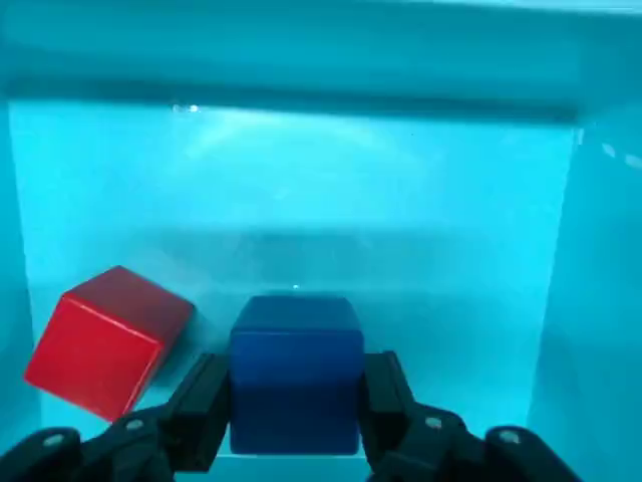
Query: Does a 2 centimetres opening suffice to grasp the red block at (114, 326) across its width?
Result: no
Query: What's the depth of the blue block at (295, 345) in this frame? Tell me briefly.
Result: The blue block at (295, 345) sits about 13 centimetres away.
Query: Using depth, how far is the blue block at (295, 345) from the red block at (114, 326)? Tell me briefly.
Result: About 9 centimetres apart.
